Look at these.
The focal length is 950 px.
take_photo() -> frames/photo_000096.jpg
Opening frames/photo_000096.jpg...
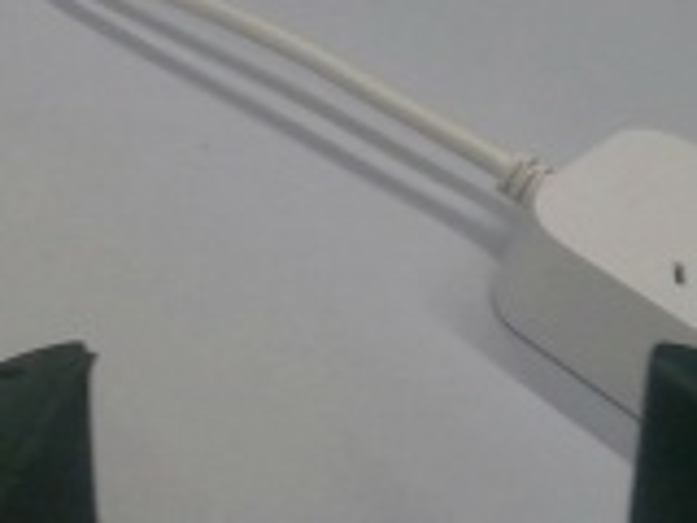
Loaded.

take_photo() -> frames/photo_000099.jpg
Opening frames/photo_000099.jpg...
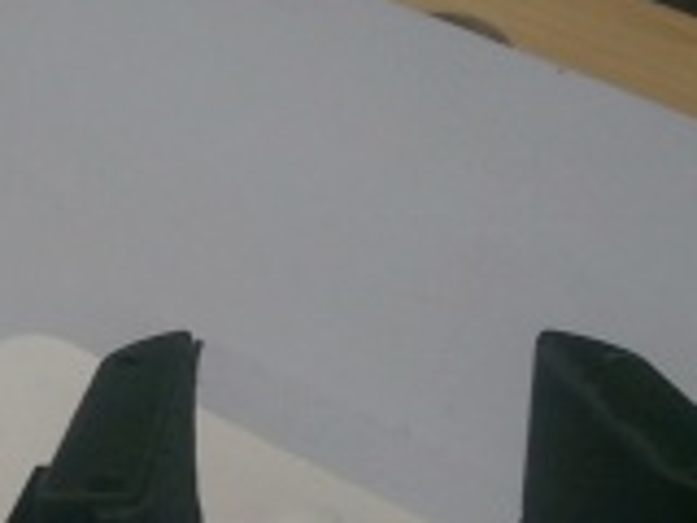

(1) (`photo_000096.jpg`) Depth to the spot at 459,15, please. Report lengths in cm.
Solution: About 35.4 cm.
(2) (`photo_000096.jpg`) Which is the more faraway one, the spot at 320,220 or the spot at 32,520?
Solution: The spot at 320,220.
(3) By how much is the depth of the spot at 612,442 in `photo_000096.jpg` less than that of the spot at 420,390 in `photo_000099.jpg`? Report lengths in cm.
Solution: 4.1 cm.
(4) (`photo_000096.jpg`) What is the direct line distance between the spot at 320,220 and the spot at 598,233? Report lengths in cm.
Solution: About 7.2 cm.
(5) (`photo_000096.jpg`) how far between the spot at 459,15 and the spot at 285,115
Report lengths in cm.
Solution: About 10.0 cm.
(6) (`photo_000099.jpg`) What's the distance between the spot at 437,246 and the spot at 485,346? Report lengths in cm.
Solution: About 3.8 cm.
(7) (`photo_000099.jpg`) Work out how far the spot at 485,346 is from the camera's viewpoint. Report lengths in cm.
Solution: About 27.1 cm.
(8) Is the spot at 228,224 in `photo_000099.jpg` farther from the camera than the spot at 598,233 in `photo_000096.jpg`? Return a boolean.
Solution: True
